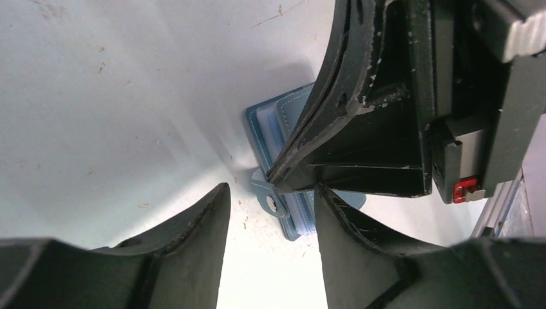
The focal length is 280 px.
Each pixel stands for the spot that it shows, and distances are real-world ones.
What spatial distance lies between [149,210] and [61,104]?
0.07 m

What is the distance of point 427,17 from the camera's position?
0.202 feet

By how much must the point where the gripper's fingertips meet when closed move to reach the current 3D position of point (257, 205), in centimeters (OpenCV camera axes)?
(-1.0, 1.6, 4.2)

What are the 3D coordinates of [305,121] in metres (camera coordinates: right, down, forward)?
(0.014, -0.016, 0.126)

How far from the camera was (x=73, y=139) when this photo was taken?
13.0 cm

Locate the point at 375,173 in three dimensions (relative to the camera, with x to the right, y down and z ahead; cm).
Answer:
(4.9, 0.9, 13.3)

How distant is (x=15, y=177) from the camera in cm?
11.9

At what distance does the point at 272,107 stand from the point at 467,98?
106 millimetres

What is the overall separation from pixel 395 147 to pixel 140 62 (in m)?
0.13

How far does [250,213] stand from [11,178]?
4.86 inches

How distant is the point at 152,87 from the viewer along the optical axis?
0.495ft

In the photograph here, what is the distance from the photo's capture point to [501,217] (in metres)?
0.49

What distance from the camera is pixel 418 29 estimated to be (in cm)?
6.4

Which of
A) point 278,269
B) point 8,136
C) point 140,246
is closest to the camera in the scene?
point 140,246

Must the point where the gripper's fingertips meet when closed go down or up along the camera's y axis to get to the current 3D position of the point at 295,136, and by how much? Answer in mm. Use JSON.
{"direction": "up", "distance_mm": 27}

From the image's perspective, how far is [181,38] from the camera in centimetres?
15.9

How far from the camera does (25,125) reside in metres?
0.12

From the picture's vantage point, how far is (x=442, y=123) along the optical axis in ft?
0.29

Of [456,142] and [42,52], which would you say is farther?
[42,52]

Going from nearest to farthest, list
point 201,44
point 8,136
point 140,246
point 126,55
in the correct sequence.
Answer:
point 140,246 < point 8,136 < point 126,55 < point 201,44

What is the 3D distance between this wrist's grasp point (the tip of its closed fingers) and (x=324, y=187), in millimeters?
30

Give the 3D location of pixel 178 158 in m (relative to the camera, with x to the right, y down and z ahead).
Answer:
(-0.055, 0.002, 0.159)

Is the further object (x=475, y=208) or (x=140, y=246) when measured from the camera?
(x=475, y=208)

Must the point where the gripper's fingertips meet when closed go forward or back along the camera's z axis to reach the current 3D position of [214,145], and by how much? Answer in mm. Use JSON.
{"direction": "forward", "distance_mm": 23}

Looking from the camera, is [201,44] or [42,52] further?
[201,44]

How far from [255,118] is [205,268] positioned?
0.11 meters

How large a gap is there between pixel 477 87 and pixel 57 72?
16.8 cm
